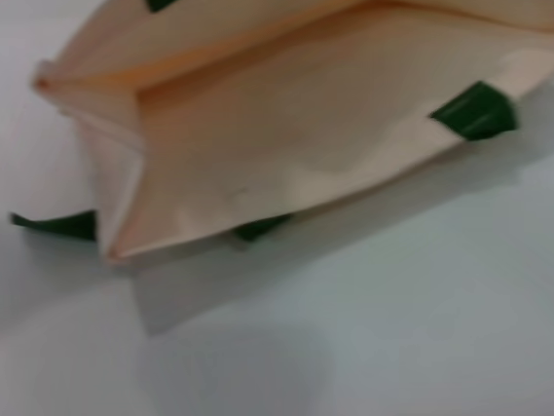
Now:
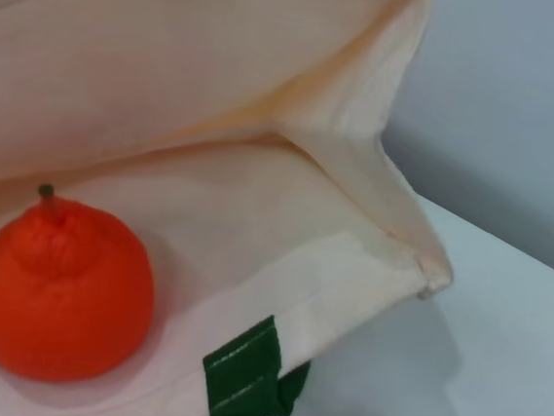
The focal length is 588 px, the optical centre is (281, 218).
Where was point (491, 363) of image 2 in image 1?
out of view
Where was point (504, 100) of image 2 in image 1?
out of view
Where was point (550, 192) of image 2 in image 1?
out of view
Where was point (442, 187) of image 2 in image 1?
out of view
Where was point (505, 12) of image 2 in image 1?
out of view
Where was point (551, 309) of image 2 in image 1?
out of view
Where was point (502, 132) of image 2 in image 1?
out of view
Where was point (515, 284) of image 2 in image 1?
out of view
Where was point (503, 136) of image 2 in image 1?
out of view
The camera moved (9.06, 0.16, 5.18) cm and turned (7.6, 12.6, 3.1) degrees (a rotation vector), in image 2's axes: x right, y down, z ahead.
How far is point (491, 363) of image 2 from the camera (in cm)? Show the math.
Same point in image 1: out of view, so can't triangulate
Depth by eye ≈ 32.9 cm
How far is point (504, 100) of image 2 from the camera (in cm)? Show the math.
Same point in image 1: out of view, so can't triangulate
Depth by eye ≈ 37.6 cm
